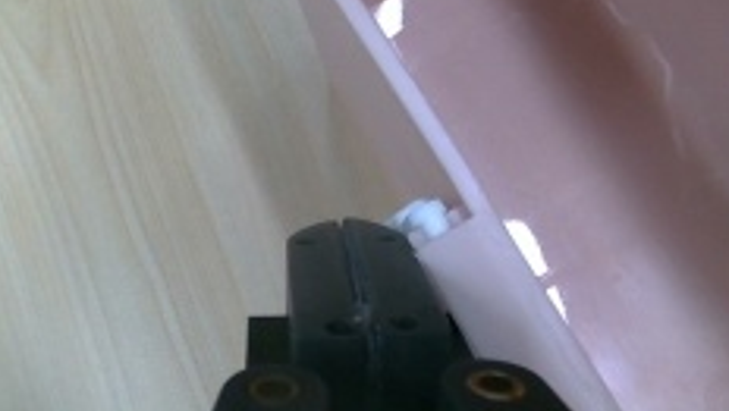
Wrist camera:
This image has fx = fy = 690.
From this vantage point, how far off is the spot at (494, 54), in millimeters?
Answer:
222 millimeters
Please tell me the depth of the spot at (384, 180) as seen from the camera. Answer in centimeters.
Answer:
21.7 centimeters
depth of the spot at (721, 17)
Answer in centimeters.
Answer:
21.9 centimeters
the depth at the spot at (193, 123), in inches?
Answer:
8.9 inches
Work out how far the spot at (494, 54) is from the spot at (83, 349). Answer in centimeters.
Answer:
16.4 centimeters
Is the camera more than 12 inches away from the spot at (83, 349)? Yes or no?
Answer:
No
